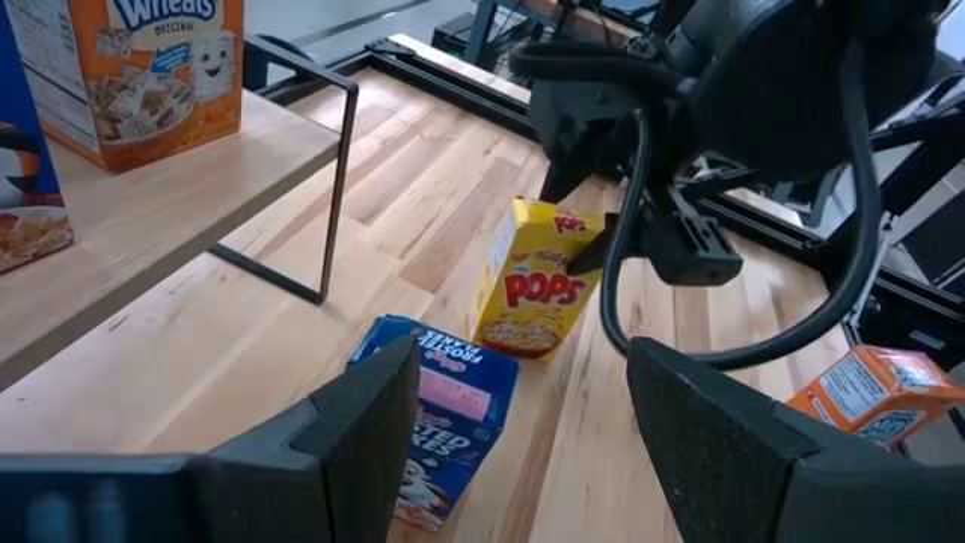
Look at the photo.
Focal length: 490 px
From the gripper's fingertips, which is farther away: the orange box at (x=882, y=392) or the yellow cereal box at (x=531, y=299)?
orange box

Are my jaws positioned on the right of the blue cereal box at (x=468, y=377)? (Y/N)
Y

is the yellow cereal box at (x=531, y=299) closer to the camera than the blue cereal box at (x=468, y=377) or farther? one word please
farther

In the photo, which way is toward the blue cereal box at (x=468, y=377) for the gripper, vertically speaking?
down

